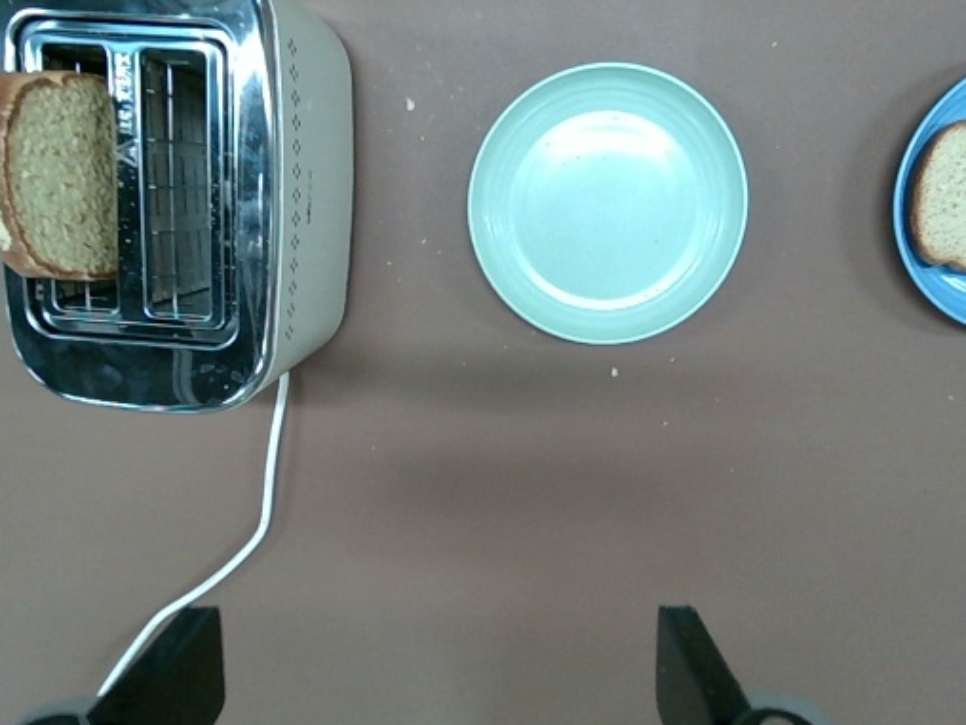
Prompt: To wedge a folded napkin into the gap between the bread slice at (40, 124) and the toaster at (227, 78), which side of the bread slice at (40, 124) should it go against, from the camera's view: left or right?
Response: right

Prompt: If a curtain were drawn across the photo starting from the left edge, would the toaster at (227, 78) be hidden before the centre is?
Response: yes

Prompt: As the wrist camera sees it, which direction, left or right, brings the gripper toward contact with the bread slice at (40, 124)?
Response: left

